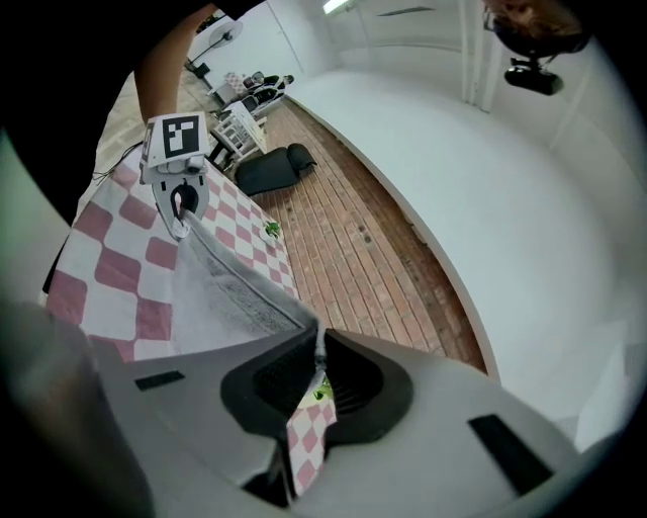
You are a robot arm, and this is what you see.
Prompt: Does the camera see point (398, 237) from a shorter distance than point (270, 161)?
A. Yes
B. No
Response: A. Yes

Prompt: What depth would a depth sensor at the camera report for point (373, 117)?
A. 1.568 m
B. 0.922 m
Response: B. 0.922 m

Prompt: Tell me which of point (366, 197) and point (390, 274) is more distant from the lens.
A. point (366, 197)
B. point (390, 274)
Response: A. point (366, 197)

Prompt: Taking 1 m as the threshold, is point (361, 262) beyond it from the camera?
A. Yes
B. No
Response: B. No

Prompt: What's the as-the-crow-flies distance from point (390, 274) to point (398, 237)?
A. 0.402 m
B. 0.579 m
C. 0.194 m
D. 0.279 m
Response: C. 0.194 m

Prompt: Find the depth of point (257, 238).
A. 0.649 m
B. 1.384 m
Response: A. 0.649 m

